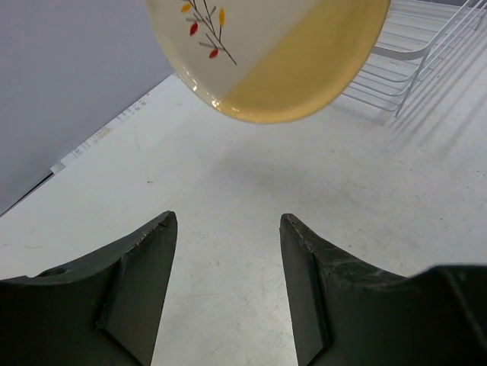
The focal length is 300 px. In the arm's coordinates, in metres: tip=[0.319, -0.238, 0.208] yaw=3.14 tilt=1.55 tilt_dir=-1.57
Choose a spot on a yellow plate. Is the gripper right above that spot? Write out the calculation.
Yellow plate: at (268, 61)
Going straight down, the gripper lands at: (276, 319)
Offset right in the image ≈ 0.028 m, after correcting for the viewing angle (in raw pixels, the point is left of the landing spot)
Offset up in the image ≈ 0.173 m
Image right, in the arm's axes = (cos(yaw), sin(yaw)) = (cos(3.14), sin(3.14)) = (-1.000, 0.002)
Image up, in the arm's axes = (-sin(yaw), cos(yaw)) = (-0.002, -1.000)
Move = offset right × image right + offset up × image up = 0.028 × (-1.000, 0.002) + 0.173 × (-0.002, -1.000) = (-0.028, -0.173) m
Target = tip + move = (0.319, -0.238) + (-0.028, -0.173) = (0.291, -0.411) m
Distance to move = √((-0.028)² + (-0.173)²) = 0.175 m
Lined up (within 0.02 m)? 0.175 ≥ 0.02, so no
